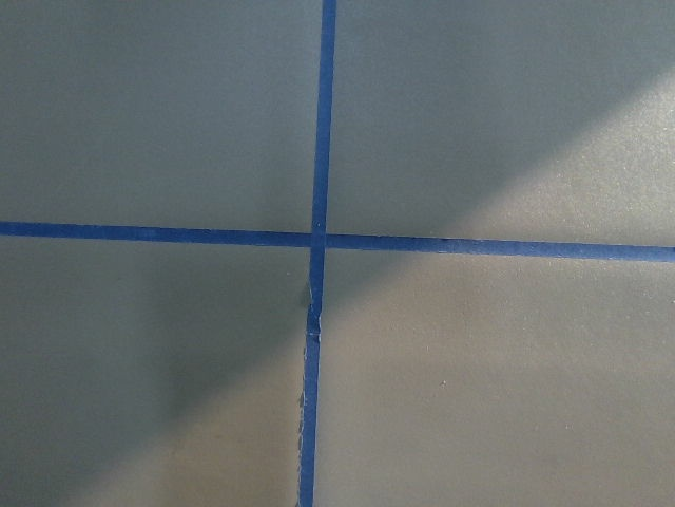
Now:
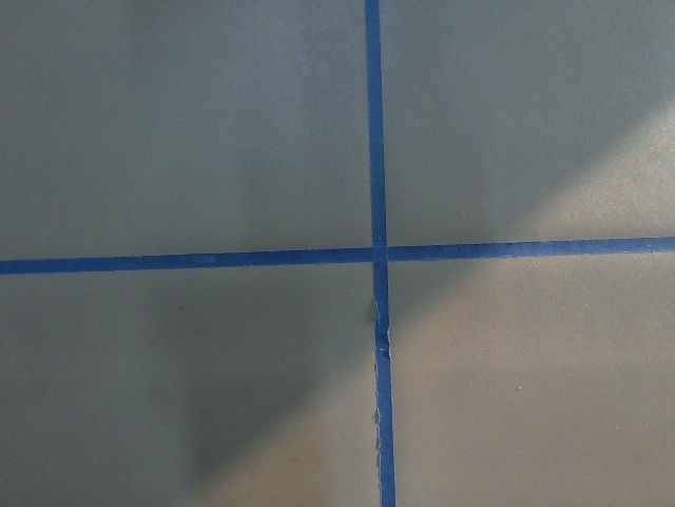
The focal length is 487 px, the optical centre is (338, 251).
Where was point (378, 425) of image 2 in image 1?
[302, 408]
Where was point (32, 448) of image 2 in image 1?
out of view
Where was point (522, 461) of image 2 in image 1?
[441, 453]
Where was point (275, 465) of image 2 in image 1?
[198, 440]
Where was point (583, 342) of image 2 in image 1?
[510, 341]
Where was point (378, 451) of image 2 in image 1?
[300, 434]
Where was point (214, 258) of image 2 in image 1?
[155, 232]
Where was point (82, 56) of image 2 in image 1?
[41, 24]
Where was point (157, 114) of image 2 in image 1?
[110, 86]
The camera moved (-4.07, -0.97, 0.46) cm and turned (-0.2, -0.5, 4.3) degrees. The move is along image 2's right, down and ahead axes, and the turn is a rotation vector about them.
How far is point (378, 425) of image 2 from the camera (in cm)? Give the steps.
In image 1: (302, 408)
Lens distortion: small
With the camera's turn undone = (302, 408) rotated by (0.2, 0.5, -4.3) degrees = (318, 408)
Parallax in x = 318 - 378 = -60 px
Pixels from centre = 318 - 338 = -20 px
Depth = (focal length × move right - pixels from centre × move ahead) / parallax = (487 × (-4.07) - (-20) × 0.46) / (-60) = (-1982.09 - (-9.2)) / (-60) = -1972.89 / (-60) = 32.9 cm
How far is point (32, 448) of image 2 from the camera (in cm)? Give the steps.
In image 1: out of view, so can't triangulate
Estimated depth ≈ 34.2 cm
